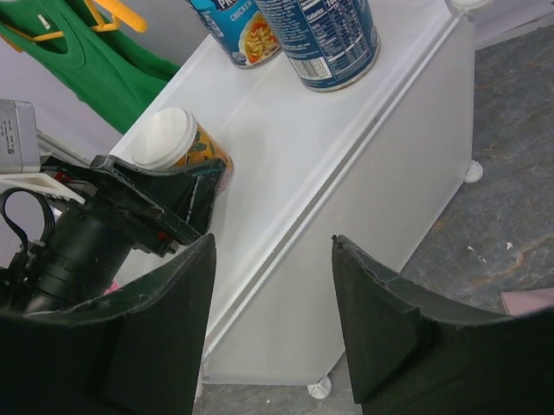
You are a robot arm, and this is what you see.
Pixel (183, 149) is it farther from camera than pixel (235, 165)? (yes/no)
Answer: no
How far away from the viewer does pixel (431, 154) sit?
Answer: 15.1 inches
Kindly provide the distance between pixel (351, 269) and pixel (235, 165).
Answer: 9.5 inches
Is pixel (151, 238) out past 14 inches from the camera? (yes/no)
Answer: no
Between pixel (351, 269) and pixel (112, 253), which is further from where the shot was taken?
Answer: pixel (112, 253)
What's the depth to pixel (437, 402)?
Answer: 2.4 inches
